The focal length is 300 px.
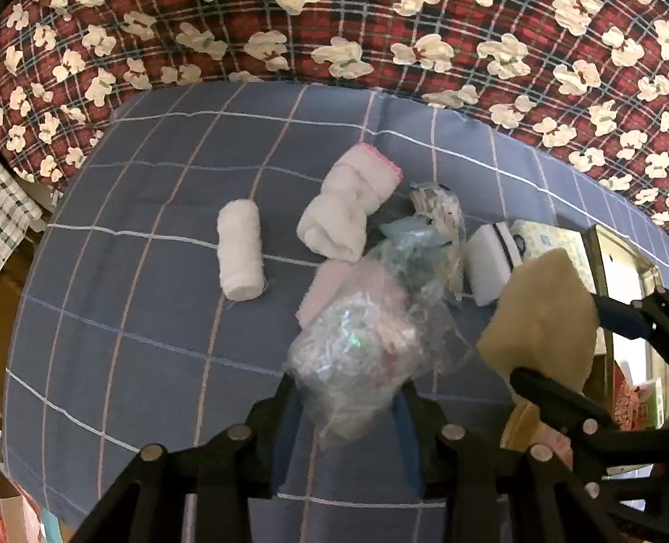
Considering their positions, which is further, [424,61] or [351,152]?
[424,61]

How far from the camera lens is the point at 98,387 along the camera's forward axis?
0.606ft

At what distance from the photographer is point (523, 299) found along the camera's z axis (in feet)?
0.381

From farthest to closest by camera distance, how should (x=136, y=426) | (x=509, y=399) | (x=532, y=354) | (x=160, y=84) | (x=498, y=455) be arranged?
(x=160, y=84) > (x=509, y=399) > (x=136, y=426) > (x=532, y=354) > (x=498, y=455)

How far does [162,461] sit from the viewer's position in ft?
0.190

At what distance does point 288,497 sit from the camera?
0.172 meters

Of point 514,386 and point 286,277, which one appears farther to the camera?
point 286,277

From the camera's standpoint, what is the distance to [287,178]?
0.933ft

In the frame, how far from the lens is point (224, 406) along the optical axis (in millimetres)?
197

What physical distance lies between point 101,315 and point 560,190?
58.4 centimetres

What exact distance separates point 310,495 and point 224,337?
13.9cm

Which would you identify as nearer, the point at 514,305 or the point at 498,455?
the point at 498,455

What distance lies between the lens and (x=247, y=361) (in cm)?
21.3

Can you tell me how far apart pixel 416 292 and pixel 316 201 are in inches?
5.24

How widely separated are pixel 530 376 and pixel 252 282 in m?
0.188

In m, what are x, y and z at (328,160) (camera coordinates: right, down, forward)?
(-0.007, -0.117, 0.300)

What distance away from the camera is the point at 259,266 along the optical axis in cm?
22.6

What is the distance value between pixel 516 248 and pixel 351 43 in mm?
298

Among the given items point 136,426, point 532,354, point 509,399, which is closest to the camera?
point 532,354

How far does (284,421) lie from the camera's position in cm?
8.4

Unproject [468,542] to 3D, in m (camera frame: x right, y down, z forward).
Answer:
(0.025, 0.051, 0.035)

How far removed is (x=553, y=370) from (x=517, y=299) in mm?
38

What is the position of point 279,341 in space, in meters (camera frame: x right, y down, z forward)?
(-0.042, 0.053, 0.221)
